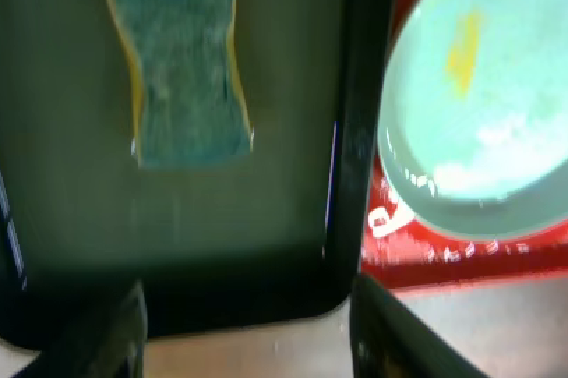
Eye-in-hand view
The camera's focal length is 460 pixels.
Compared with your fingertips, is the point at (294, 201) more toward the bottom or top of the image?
top
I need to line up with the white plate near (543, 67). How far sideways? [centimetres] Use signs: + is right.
+16.7
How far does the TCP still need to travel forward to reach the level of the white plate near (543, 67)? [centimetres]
17.7
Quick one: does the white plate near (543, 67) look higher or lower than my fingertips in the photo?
higher
